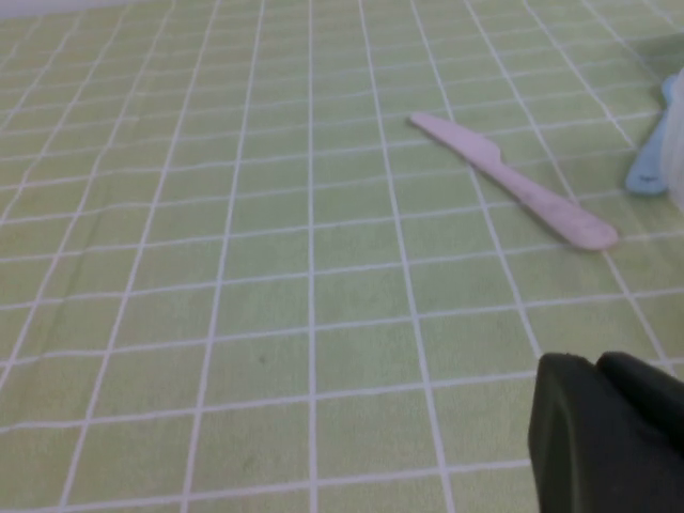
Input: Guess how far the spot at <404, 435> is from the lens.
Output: In this image, the depth of the spot at <404, 435> is roughly 26.0 cm.
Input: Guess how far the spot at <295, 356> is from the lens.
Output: In this image, the depth of the spot at <295, 356> is roughly 29.9 cm.
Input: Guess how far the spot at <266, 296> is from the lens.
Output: In this image, the depth of the spot at <266, 296> is roughly 33.2 cm.
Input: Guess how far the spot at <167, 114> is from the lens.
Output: In this image, the depth of the spot at <167, 114> is roughly 49.4 cm.
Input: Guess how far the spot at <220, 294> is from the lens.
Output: In this image, the depth of the spot at <220, 294> is roughly 33.7 cm.
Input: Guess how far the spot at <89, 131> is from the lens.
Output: In this image, the depth of the spot at <89, 131> is roughly 48.6 cm.
